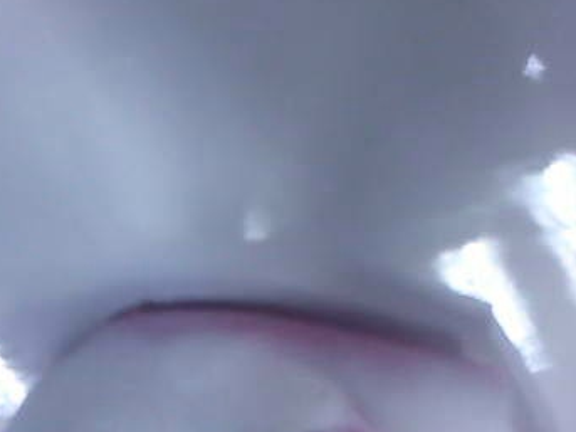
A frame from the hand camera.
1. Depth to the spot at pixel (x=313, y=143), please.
8.1 cm.
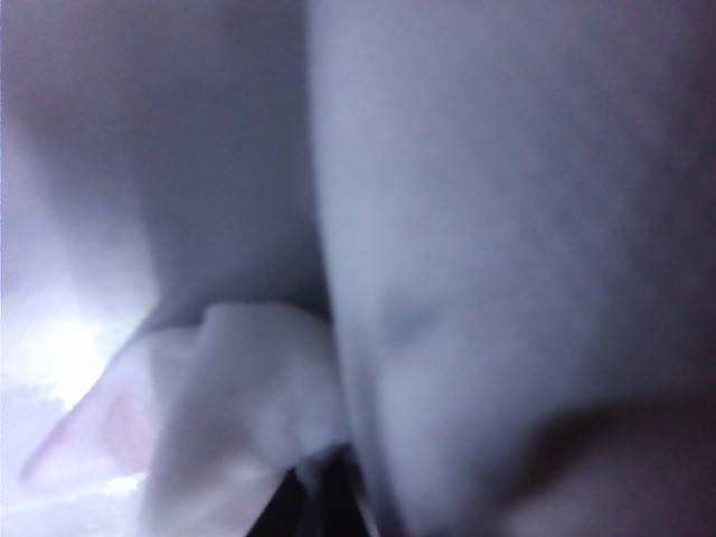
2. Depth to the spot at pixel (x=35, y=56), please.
6.6 cm.
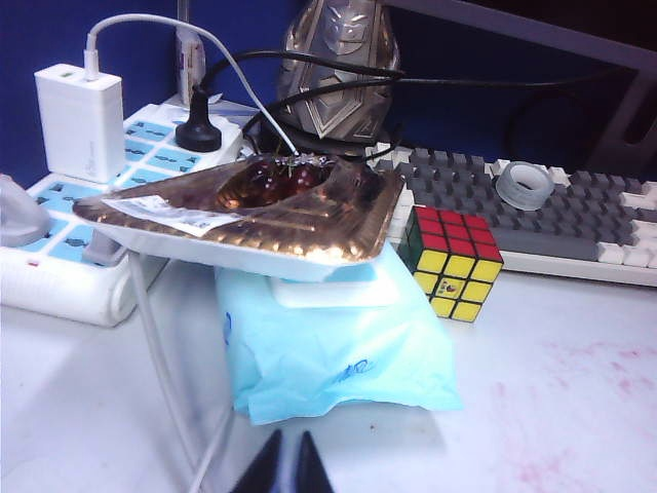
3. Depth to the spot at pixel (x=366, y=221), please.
23.4 cm.
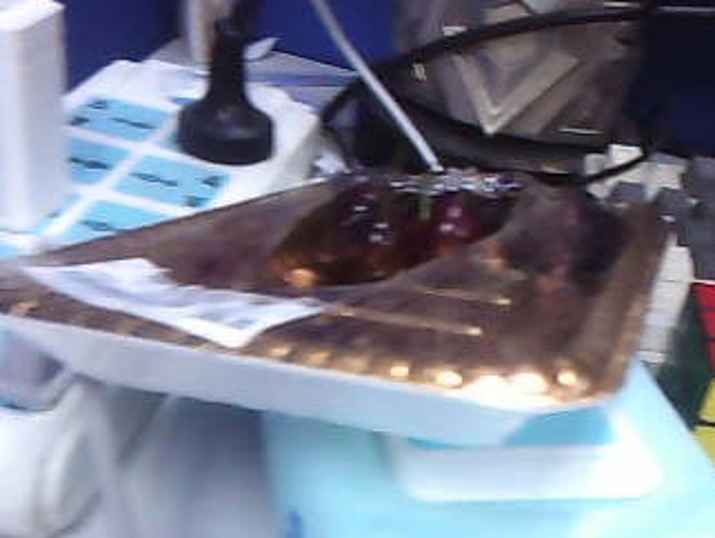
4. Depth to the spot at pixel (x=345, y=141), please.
51.1 cm.
